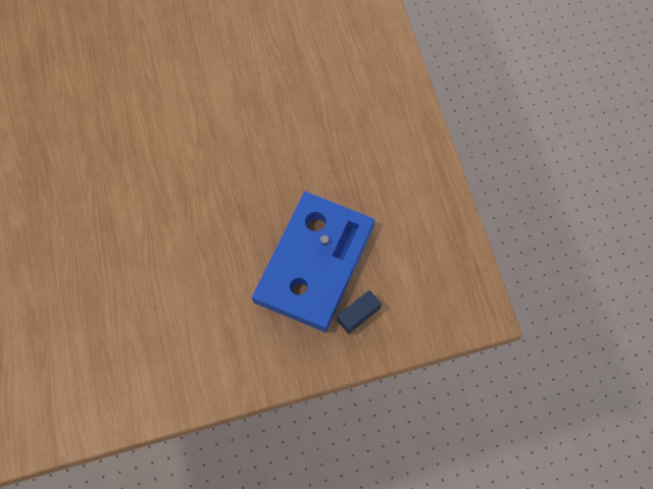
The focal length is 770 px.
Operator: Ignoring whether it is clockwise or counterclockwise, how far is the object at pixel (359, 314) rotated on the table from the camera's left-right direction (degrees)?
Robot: Around 39 degrees.
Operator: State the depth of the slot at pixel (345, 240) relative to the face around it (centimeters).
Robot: Around 2.1 cm.
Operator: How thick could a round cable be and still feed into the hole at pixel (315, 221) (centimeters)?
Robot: Around 3.0 cm.
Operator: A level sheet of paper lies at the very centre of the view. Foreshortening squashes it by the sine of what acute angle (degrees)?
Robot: Around 69 degrees.
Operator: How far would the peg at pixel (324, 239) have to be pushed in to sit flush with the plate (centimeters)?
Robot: Around 1.1 cm.
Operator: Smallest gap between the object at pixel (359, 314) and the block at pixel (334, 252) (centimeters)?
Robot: Around 0.7 cm.
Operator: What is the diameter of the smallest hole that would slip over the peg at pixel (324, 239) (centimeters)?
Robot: Around 1.2 cm.
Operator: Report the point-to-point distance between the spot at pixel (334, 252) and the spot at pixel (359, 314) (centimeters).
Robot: Around 10.0 cm.
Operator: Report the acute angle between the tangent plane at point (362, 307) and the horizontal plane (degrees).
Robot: Around 0 degrees.
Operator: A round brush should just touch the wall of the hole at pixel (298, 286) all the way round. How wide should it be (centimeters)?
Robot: Around 2.5 cm.
